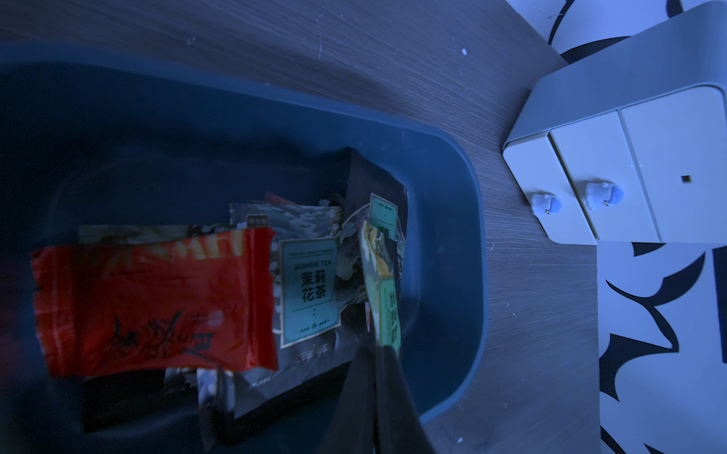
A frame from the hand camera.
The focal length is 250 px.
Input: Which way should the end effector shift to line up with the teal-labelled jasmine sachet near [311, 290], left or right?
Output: left
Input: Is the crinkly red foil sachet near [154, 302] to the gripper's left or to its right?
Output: left
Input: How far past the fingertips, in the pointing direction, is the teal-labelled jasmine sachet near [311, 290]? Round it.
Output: roughly 0.04 meters
